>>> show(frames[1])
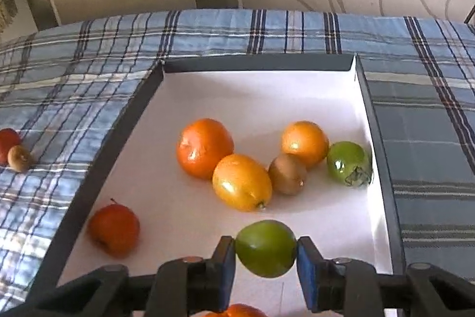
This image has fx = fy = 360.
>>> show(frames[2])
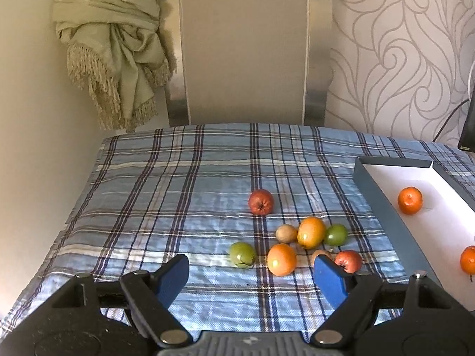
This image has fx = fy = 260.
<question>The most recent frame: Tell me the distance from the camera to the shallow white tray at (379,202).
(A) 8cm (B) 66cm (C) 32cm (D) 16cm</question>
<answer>(C) 32cm</answer>
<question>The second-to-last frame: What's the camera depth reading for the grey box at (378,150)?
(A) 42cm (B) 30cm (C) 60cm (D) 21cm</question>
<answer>(D) 21cm</answer>
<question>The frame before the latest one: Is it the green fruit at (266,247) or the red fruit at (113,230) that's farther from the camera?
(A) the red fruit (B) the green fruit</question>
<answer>(A) the red fruit</answer>
